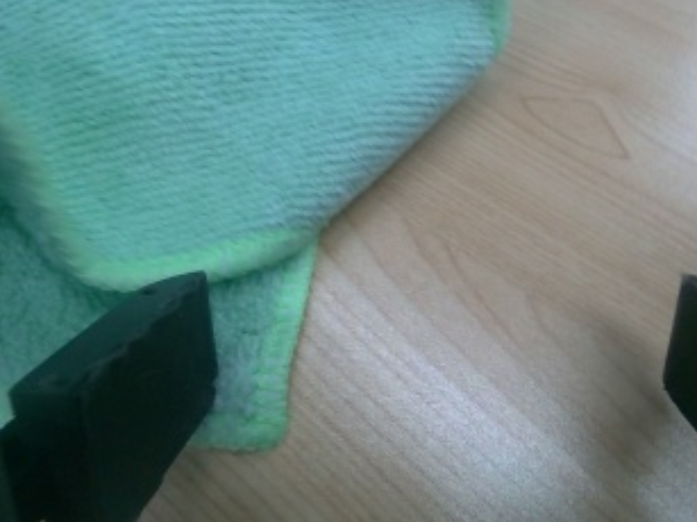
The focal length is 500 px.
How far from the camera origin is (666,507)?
3.37 inches

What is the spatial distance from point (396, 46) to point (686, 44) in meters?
0.098

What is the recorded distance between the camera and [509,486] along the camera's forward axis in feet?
0.291

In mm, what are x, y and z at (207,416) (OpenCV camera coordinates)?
(-26, 29, 95)

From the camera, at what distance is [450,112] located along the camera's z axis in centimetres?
12.8

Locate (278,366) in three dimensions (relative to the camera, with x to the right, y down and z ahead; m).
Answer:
(-0.014, 0.021, 0.100)

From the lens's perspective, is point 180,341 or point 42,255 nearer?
point 180,341

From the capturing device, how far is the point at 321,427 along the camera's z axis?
0.313 feet

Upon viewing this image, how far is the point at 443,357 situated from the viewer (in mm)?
100

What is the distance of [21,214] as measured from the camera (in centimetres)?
9.8

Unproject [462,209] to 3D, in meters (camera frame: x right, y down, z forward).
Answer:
(0.027, -0.012, 0.115)

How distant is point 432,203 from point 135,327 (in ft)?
0.234

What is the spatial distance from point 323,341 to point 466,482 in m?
0.039

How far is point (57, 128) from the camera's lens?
9.3cm

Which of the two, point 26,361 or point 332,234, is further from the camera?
point 332,234

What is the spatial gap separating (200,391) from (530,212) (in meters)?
0.081

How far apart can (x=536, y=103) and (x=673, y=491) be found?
3.78 inches

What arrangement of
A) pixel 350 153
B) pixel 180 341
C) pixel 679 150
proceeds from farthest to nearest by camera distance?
pixel 679 150
pixel 350 153
pixel 180 341

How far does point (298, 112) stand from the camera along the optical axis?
97mm

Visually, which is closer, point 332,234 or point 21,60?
point 21,60

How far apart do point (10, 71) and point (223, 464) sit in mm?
79

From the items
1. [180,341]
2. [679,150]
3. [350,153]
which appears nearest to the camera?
[180,341]

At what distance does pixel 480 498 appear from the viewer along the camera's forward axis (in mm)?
88
